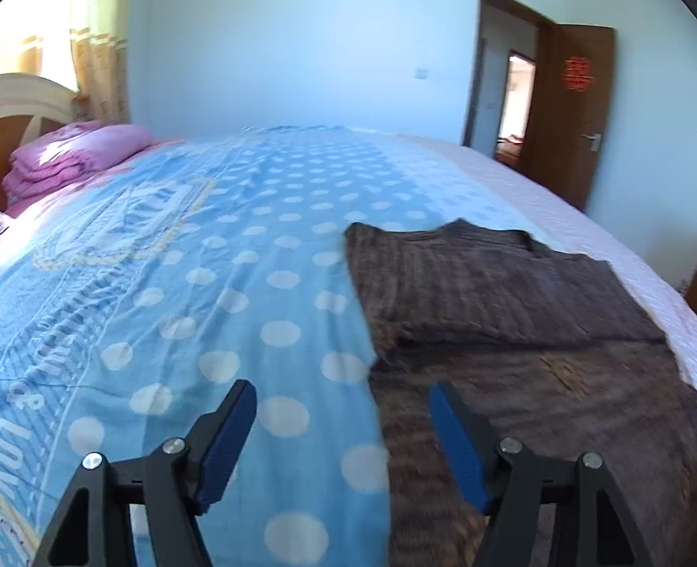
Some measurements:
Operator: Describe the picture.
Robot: In a bedroom with pale walls and an open brown door, a two-fingered gripper is held over a bed with a blue polka-dot cover, a partly folded dark brown garment and folded pink bedding.
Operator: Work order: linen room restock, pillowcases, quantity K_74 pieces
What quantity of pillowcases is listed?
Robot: The listed quantity is K_74 pieces.
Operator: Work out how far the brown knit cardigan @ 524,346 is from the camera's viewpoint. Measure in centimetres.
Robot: 21.7
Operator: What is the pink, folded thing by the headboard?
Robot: It is folded pink bedding, such as a quilt or blanket.
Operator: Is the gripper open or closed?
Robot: It is open.
